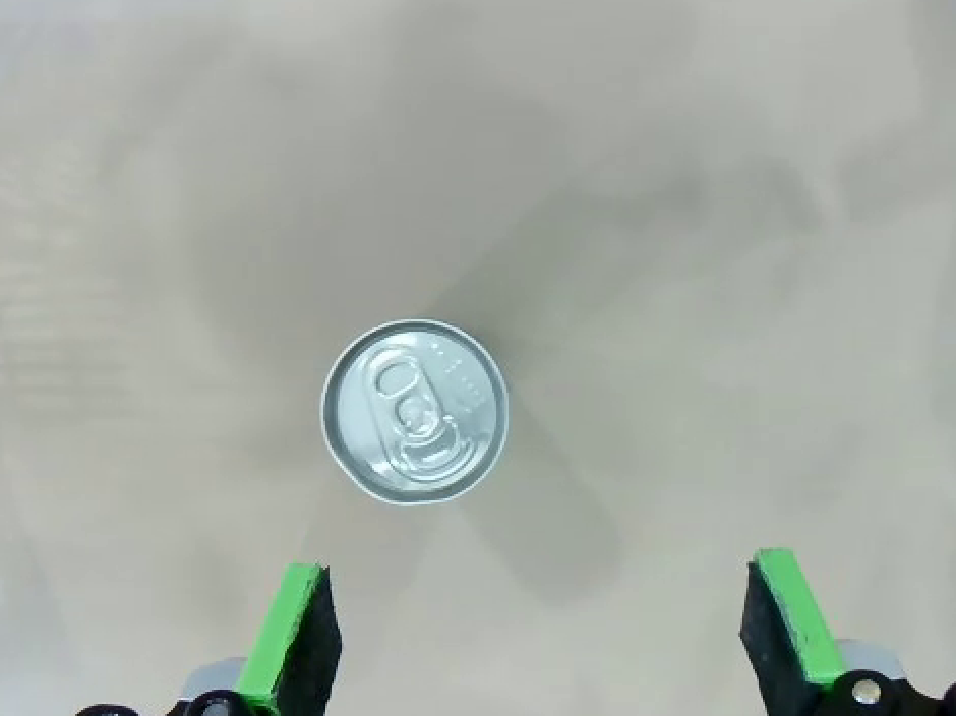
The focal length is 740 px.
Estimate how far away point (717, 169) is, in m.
0.33
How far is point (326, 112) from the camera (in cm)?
31.6
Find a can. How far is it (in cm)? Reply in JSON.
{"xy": [415, 399], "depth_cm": 20.0}
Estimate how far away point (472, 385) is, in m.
0.20
